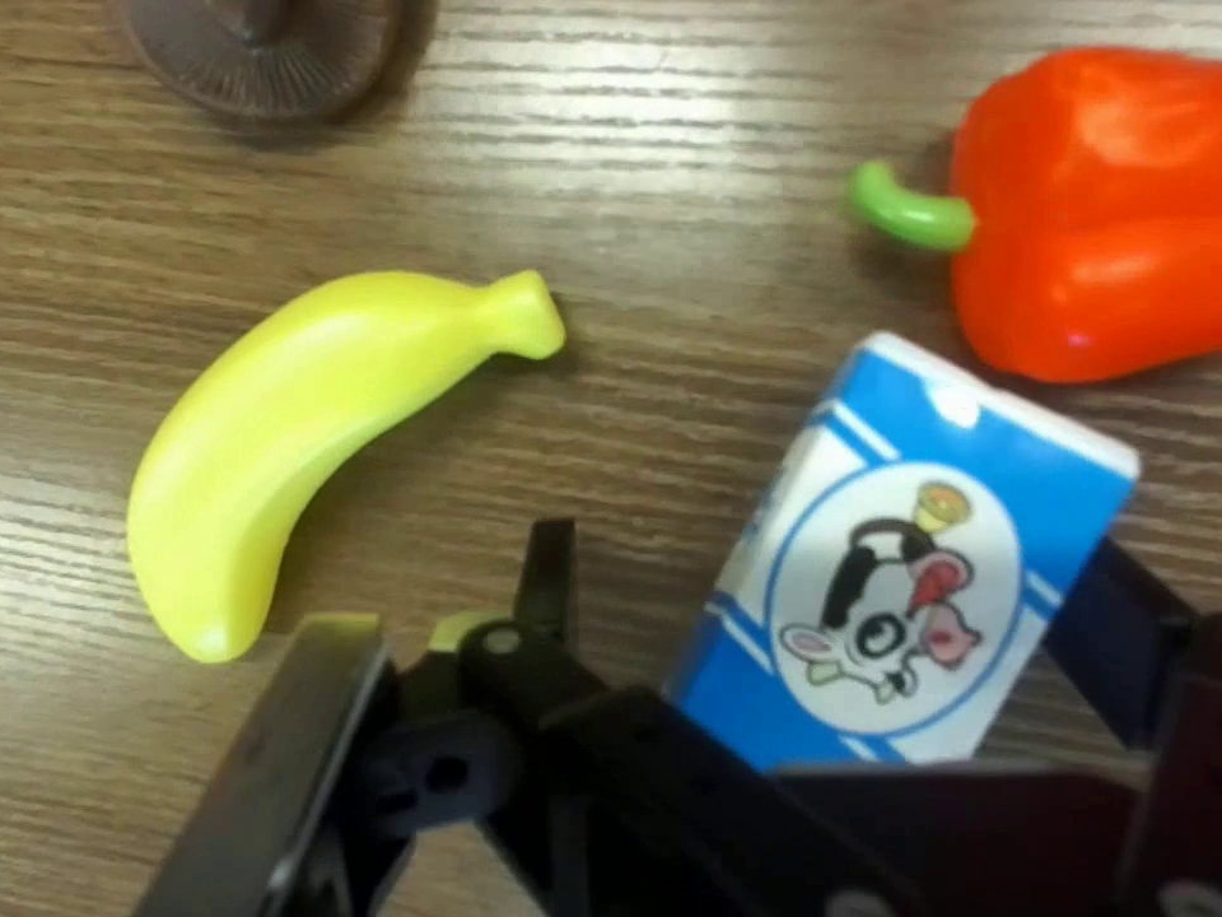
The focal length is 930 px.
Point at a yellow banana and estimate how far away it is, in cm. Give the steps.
Position in the image: (323, 432)
Edge pixels: (141, 591), (462, 283)
Size in the image = √((462 - 141)² + (591 - 283)²) = 445 px
True size ≈ 8.4 cm
Distance = focal length · true size / size in the image = 930 · 8.4 / 445 = 17.6 cm
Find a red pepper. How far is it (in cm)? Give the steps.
Position in the image: (1202, 218)
Edge pixels: (1131, 50), (1186, 356)
Size in the image = √((1186 - 1131)² + (356 - 50)²) = 311 px
True size ≈ 4.3 cm
Distance = focal length · true size / size in the image = 930 · 4.3 / 311 = 12.9 cm
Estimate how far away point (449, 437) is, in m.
0.186
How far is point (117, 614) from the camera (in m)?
0.201
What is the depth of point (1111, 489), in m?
0.125
